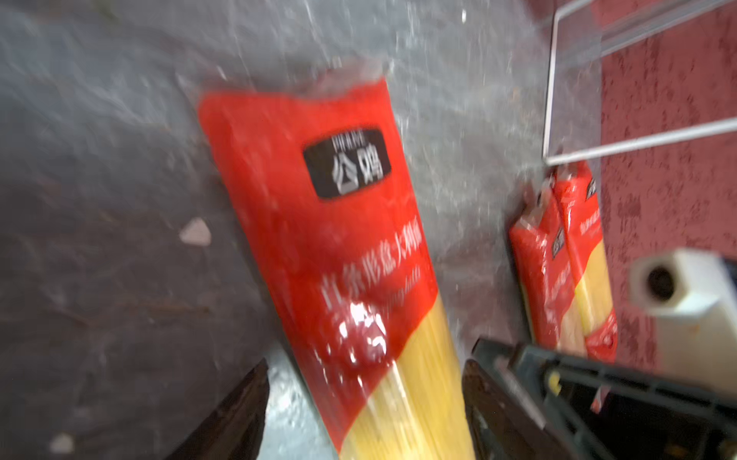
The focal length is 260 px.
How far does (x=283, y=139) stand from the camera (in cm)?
8.5

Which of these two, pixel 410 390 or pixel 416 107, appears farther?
pixel 416 107

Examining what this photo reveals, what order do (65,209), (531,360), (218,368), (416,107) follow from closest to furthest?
(65,209)
(218,368)
(531,360)
(416,107)

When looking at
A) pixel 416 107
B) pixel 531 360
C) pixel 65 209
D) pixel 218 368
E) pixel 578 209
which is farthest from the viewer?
pixel 578 209

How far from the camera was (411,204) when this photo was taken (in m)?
0.122

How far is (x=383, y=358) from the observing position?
0.336 feet

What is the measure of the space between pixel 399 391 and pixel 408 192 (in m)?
0.080

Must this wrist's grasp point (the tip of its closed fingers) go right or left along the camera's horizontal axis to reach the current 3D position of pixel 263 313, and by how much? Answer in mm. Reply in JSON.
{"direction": "left", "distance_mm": 41}

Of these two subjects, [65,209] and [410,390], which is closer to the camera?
[65,209]

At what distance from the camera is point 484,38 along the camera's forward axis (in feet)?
0.743

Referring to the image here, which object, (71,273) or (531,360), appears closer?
(71,273)

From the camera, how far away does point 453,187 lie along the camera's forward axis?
7.47 inches

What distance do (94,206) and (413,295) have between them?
113 millimetres

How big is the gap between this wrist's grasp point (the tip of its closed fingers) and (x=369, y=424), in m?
0.025

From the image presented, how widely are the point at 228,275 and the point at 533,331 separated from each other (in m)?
0.274

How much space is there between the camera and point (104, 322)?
0.077 m

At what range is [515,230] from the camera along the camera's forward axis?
0.740ft

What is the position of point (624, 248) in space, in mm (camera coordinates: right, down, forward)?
(483, 35, 482)

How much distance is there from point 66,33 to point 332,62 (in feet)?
0.302

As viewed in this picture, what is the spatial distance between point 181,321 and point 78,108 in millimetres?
68

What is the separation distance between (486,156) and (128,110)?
227mm

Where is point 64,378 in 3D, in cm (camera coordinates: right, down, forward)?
(-8.4, 3.9, 7.2)

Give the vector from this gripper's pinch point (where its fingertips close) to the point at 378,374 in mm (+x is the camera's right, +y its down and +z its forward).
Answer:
(6, 3, 8)

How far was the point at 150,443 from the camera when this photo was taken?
3.26 inches

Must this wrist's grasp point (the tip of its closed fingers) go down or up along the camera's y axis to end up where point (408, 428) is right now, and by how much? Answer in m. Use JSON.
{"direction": "down", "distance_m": 0.028}

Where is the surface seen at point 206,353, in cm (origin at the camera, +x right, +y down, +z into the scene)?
(-5.7, 4.2, 9.3)

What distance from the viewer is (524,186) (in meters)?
0.267
